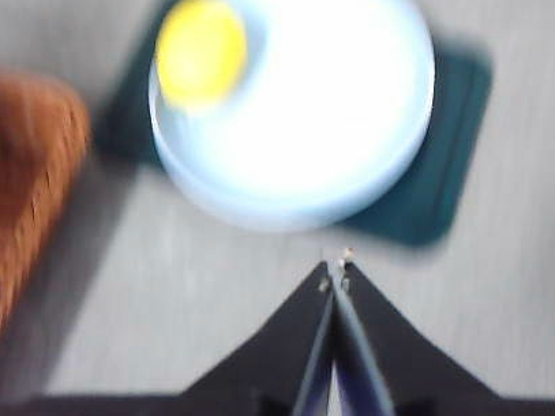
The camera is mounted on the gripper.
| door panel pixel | no door panel in this image |
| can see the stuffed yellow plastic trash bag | nope |
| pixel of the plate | (310,107) |
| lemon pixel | (202,52) |
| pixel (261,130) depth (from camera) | 43.9 cm |
